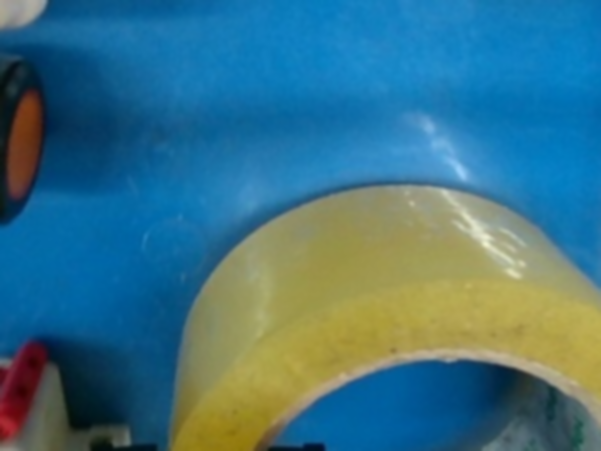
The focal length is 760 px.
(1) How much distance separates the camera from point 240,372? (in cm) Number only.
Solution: 13.1
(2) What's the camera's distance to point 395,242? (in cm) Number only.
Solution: 14.6
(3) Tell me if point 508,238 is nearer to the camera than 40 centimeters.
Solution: yes
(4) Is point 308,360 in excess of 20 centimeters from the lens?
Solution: no
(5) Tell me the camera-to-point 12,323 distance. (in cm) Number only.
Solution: 19.2
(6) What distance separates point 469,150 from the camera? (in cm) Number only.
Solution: 18.1
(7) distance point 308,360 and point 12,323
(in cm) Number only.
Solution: 9.8
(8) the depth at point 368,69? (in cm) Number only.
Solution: 17.0
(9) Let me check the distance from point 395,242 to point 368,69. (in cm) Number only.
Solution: 4.5
